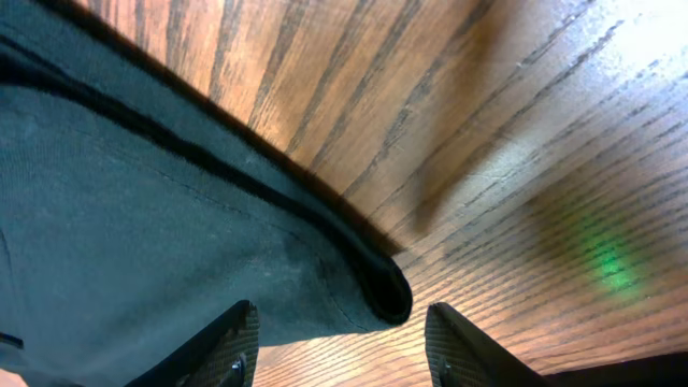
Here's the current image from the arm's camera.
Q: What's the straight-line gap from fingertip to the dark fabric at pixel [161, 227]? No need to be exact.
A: 8 cm
